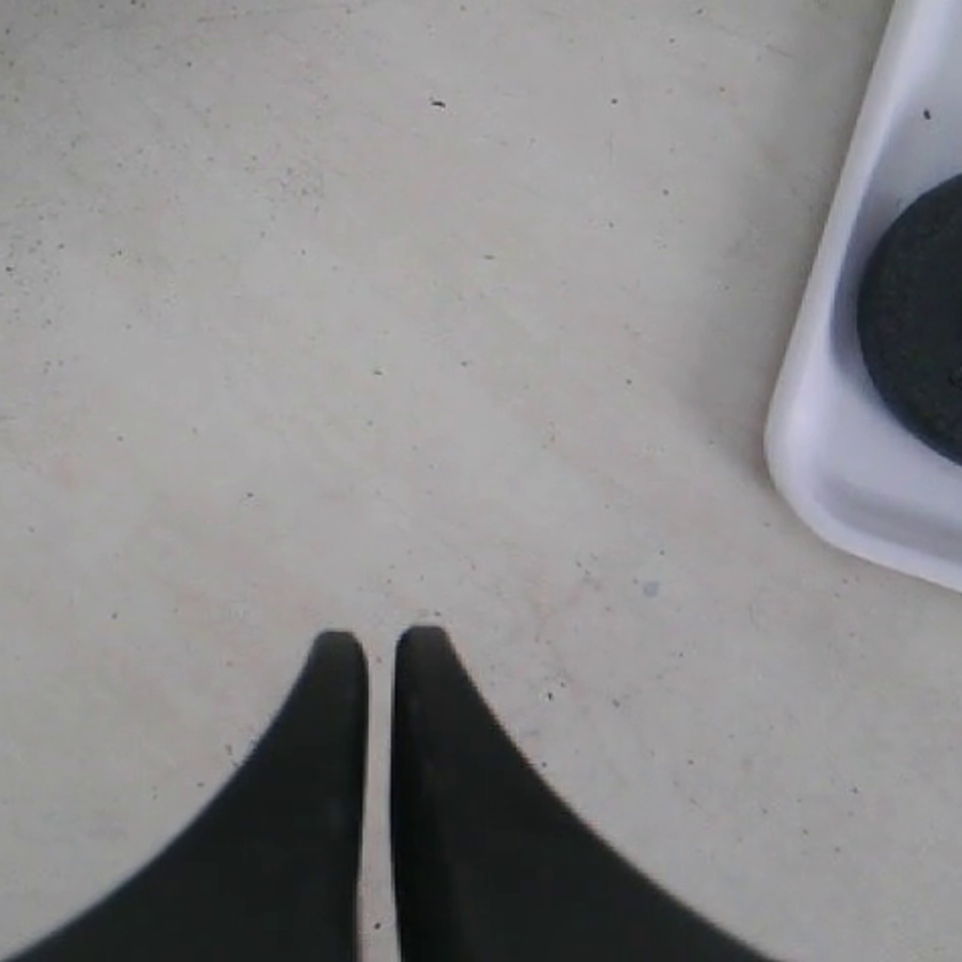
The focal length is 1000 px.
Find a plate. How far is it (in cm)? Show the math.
Position in the image: (958, 312)
Edges: (947, 181), (947, 456)
Size in the image = 456 - 181 = 275 px
True size: about 7.9 cm
Distance from the camera = focal length * true size / size in the image = 1000 * 7.9 / 275 = 28.7 cm
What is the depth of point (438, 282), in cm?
31.3
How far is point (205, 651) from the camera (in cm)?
29.9
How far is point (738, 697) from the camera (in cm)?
28.2
